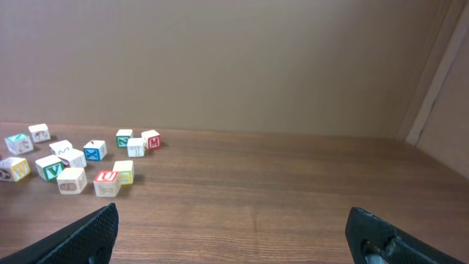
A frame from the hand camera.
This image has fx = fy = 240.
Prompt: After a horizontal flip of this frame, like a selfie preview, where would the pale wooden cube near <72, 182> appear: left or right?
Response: right

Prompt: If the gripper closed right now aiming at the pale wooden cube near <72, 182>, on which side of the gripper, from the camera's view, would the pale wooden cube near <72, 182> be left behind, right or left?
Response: left

